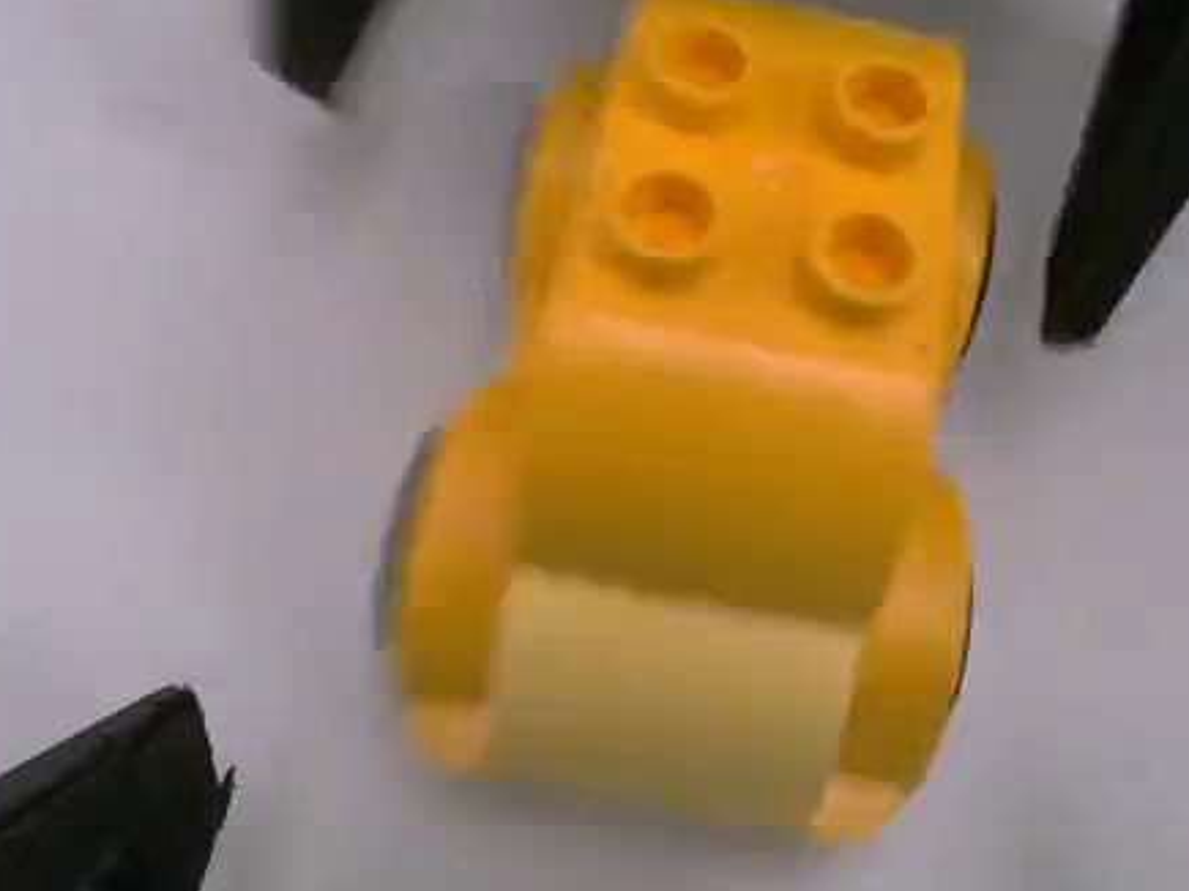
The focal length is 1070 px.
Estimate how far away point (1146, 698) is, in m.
0.14
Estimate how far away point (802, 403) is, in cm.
9.4
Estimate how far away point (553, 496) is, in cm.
9.7
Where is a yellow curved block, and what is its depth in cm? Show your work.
Position in the image: (681, 583)
Edges: (638, 800), (795, 9)
Size in the image = √((795 − 638)² + (800 − 9)²) = 806 px
Actual size ≈ 8.3 cm
Distance from the camera = focal length × actual size / size in the image = 1070 × 8.3 / 806 = 11.0 cm
